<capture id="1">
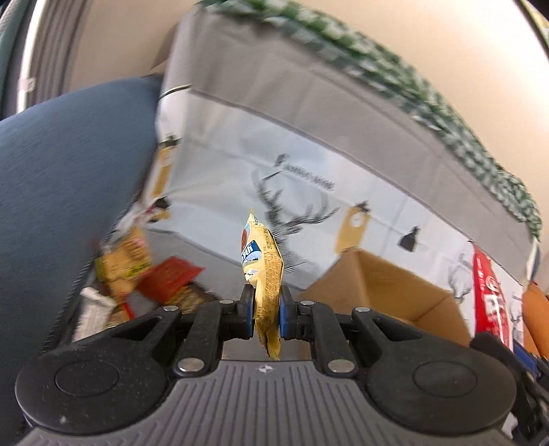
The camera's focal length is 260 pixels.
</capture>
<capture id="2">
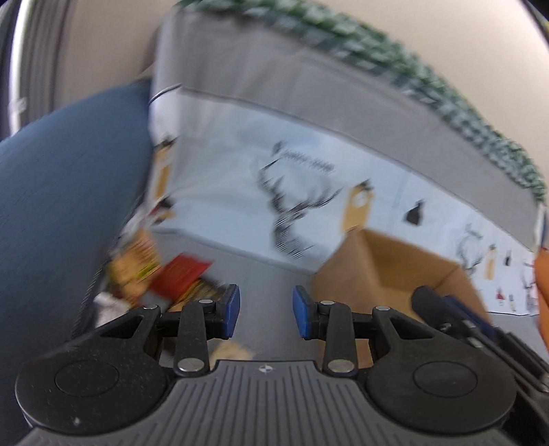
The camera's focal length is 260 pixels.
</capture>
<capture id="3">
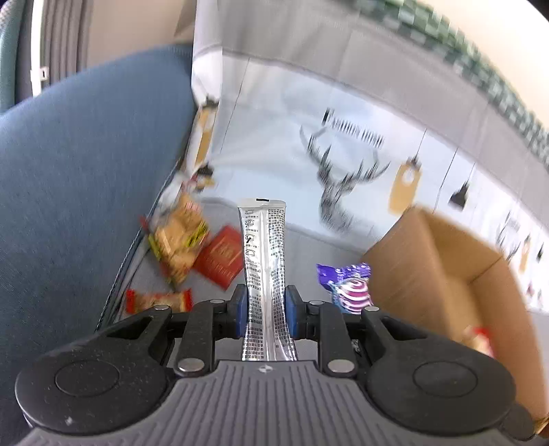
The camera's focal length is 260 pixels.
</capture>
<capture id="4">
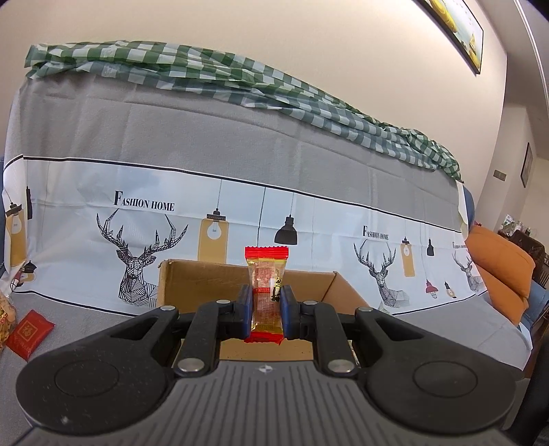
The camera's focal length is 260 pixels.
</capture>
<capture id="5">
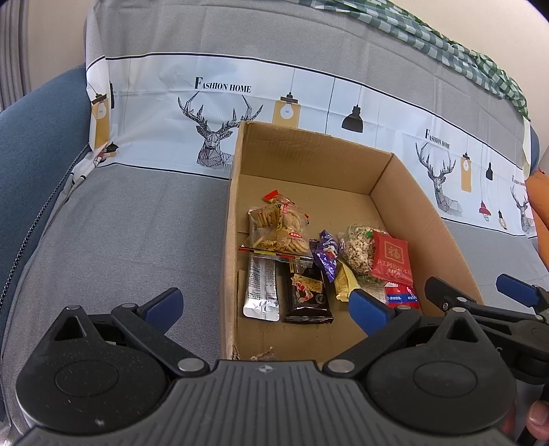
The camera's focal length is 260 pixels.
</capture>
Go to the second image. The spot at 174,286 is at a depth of 12 inches.
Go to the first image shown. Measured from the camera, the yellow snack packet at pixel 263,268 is 5 inches away.
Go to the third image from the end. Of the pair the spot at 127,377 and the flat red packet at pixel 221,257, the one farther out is the flat red packet at pixel 221,257.
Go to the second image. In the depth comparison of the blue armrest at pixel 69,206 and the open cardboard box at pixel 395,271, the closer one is the blue armrest.
